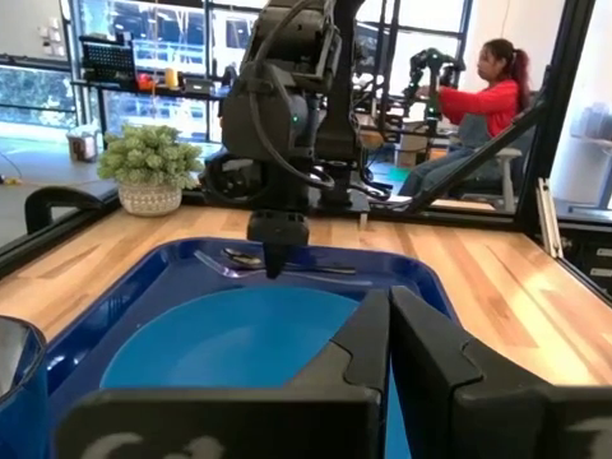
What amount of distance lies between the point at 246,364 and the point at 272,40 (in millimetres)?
280

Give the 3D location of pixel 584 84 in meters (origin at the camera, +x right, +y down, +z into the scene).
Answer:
(2.315, -1.207, 3.200)

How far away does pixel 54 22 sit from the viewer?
11.501ft

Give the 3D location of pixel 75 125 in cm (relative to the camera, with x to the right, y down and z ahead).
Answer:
(-196.7, -89.4, 375.9)

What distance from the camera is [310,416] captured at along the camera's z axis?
36mm

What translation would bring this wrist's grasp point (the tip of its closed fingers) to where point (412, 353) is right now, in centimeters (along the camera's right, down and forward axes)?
(-0.1, 0.4, -3.1)

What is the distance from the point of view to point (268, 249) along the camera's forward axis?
15.70 inches

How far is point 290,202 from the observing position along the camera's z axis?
42.4 cm

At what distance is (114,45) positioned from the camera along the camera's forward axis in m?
3.484

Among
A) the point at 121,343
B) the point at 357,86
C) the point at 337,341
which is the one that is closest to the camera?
the point at 337,341

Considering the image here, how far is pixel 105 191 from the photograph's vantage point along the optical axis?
67.5 cm

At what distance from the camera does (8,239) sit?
2.177 m

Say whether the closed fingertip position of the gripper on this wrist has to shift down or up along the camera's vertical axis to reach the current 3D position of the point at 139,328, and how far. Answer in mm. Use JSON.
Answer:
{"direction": "down", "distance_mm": 72}

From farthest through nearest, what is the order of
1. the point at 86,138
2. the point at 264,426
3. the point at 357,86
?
1. the point at 86,138
2. the point at 357,86
3. the point at 264,426

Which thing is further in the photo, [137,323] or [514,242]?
[514,242]

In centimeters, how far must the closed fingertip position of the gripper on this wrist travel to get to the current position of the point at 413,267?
43.6

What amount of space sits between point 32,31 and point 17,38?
0.141 metres

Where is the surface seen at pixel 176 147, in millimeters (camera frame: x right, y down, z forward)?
(-198, -127, 662)

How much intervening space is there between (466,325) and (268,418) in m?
0.447

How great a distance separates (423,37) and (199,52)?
1978 millimetres

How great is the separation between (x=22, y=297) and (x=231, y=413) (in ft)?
1.632

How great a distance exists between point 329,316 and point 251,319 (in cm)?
7.9

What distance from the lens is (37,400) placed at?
0.638 feet

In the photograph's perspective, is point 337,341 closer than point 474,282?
Yes

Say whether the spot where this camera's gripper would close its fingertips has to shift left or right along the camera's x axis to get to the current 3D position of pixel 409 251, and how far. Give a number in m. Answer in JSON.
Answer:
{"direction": "right", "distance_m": 0.138}

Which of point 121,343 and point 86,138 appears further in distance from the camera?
point 86,138

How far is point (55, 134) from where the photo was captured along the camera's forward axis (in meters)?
3.807
